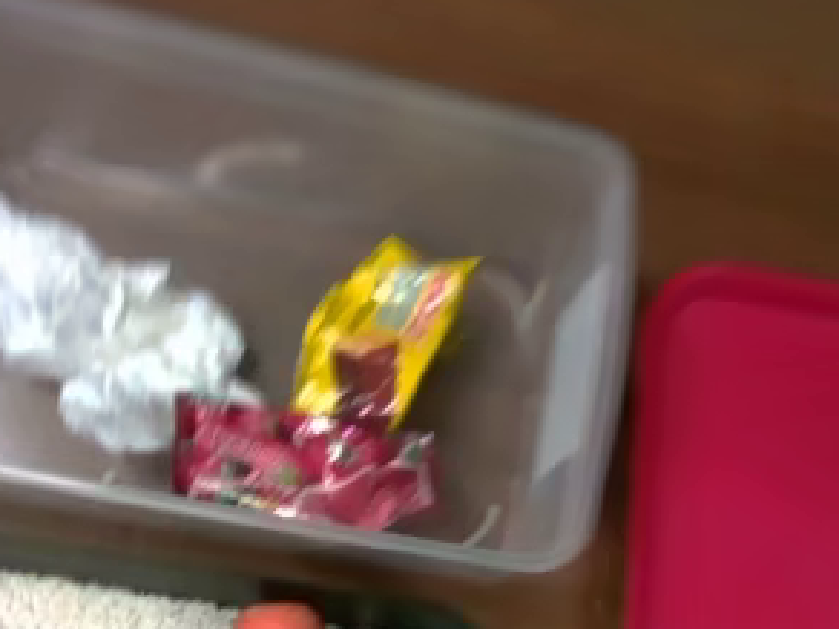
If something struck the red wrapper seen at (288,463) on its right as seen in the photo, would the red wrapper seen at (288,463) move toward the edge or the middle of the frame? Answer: the edge
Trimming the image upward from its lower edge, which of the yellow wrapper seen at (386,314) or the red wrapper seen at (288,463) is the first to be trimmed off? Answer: the red wrapper
